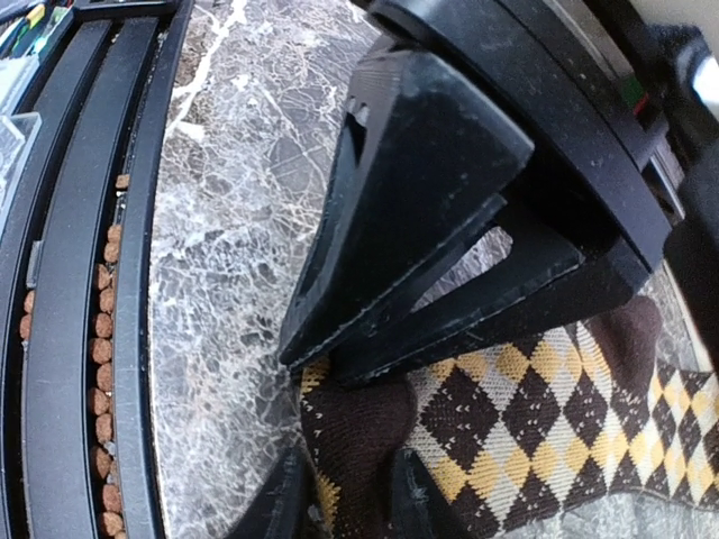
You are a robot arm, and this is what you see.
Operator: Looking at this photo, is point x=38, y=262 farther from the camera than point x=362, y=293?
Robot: Yes.
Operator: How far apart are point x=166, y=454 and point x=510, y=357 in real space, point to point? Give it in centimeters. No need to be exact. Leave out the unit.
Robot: 11
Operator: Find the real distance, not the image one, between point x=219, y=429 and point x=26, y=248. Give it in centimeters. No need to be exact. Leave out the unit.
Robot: 9
